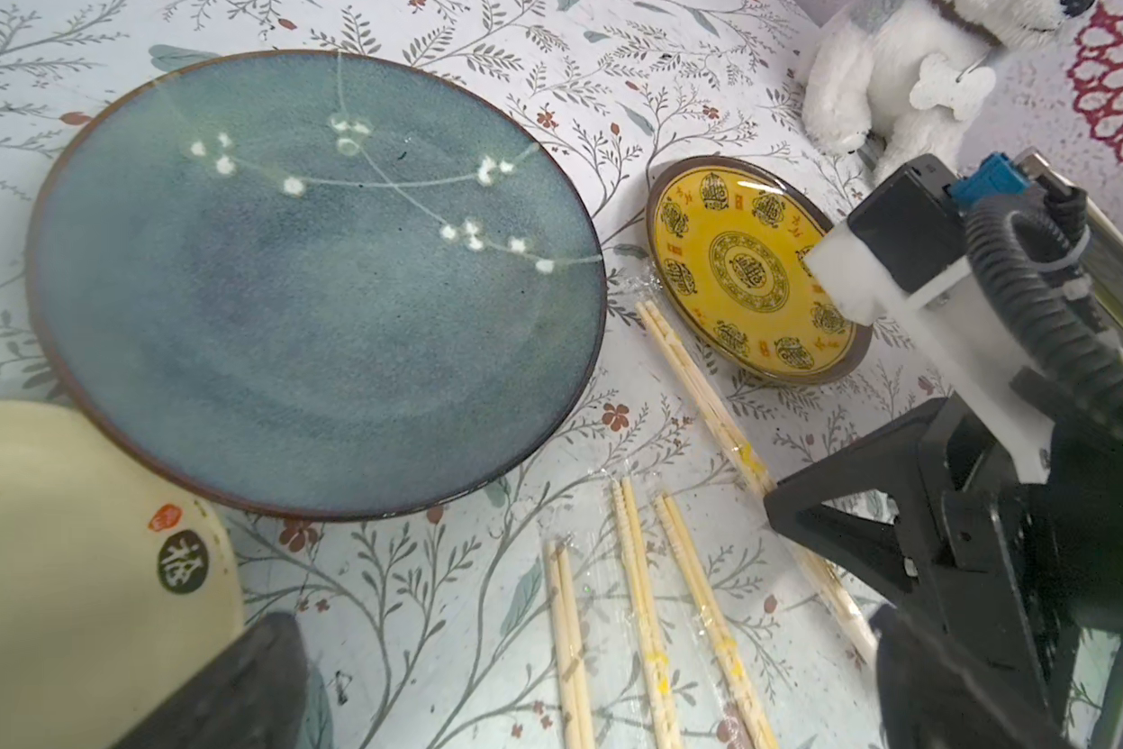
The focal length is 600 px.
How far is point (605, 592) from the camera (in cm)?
23.0
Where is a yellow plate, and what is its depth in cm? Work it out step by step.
Location: (735, 230)
Edge pixels: (711, 157), (794, 382)
Size in the image = √((794 − 711)² + (382 − 157)²) = 240 px
Real size ≈ 14.7 cm
Distance from the camera = focal length × real size ÷ size in the image = 600 × 14.7 ÷ 240 = 36.8 cm
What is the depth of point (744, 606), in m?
0.248
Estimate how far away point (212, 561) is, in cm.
17.9
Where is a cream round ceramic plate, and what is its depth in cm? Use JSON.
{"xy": [14, 587], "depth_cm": 16.7}
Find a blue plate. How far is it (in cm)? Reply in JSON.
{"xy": [315, 278], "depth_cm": 24.1}
